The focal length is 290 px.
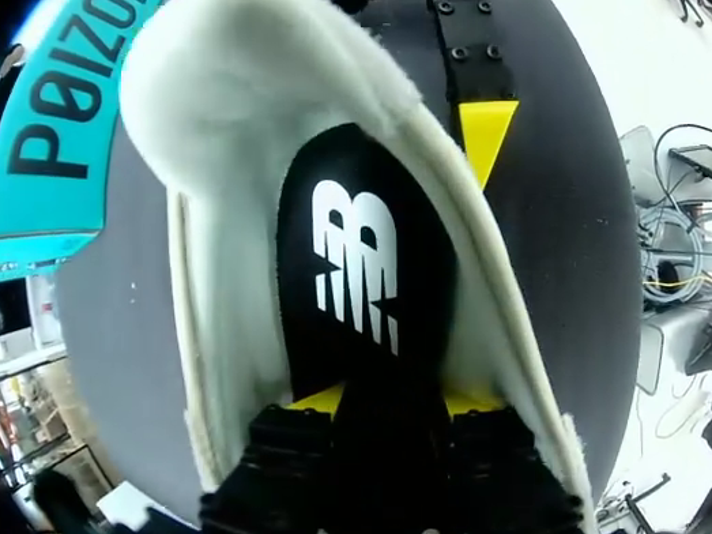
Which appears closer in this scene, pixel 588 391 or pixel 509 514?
pixel 509 514

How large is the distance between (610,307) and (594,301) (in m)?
0.013

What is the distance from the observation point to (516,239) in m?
0.118

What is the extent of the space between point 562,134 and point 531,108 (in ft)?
0.070

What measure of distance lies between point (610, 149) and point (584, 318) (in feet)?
0.315

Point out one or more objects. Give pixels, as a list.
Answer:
- insole [357, 263]

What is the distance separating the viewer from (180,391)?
7.11 inches

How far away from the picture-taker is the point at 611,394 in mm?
105

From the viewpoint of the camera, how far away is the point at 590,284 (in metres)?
0.109

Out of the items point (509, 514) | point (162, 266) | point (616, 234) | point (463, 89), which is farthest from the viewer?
point (162, 266)

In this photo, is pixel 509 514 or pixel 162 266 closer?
pixel 509 514

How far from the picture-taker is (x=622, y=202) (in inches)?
3.96

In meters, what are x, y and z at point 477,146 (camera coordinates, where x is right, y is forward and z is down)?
(0.039, 0.083, -0.040)

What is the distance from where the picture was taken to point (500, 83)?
7.1cm

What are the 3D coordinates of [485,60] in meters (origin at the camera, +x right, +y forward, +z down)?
(0.040, 0.071, -0.071)

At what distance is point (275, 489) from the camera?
5.1 centimetres

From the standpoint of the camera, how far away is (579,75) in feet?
0.329

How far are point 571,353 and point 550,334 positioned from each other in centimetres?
1.8
